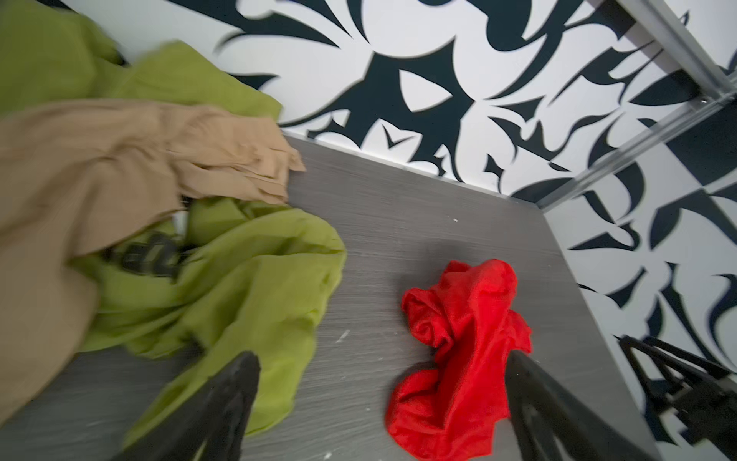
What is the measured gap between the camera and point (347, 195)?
49.0 centimetres

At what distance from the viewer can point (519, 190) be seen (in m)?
0.79

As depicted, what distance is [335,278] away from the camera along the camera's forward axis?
308 mm

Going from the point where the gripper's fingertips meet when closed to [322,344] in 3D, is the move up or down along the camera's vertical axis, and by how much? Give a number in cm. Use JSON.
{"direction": "down", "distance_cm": 10.0}

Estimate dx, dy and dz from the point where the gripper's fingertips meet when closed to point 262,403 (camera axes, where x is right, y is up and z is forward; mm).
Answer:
(-91, -87, 115)

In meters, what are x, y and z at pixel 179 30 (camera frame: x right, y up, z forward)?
(-0.286, 0.259, 0.373)

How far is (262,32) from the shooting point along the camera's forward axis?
39.0cm

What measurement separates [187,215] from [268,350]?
0.573 feet

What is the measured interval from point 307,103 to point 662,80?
2.475ft

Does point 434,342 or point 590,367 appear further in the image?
point 590,367

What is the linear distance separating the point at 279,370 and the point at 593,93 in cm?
75.0

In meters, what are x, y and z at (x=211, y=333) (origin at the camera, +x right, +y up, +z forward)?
(-0.153, -0.097, 0.239)

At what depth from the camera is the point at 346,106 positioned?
50.2cm

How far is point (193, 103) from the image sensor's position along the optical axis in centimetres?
37.2

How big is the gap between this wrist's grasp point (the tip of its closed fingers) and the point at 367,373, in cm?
29.1

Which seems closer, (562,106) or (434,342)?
(434,342)

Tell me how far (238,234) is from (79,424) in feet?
0.63

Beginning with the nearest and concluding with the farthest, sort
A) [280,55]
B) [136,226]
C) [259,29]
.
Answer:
[136,226]
[259,29]
[280,55]

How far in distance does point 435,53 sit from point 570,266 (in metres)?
0.71

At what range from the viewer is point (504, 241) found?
25.59 inches

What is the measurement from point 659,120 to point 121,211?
105.5cm

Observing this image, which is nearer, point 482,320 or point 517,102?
point 482,320

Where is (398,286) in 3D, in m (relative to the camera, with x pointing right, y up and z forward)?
(0.039, -0.103, 0.439)

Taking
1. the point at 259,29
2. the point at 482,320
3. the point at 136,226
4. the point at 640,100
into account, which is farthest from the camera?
the point at 640,100

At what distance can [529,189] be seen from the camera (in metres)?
0.79

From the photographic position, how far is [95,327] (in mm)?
229

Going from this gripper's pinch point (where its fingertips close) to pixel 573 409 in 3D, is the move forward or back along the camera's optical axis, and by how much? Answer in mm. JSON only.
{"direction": "back", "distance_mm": 27}
